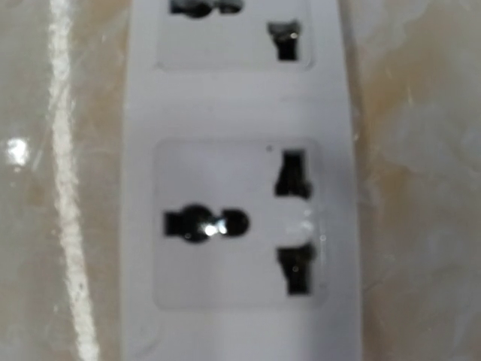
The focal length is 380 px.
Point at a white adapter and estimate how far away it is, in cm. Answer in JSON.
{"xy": [239, 229], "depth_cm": 7.9}
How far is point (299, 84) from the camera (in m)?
0.085
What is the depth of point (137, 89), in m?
0.083
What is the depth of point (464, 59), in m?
0.124
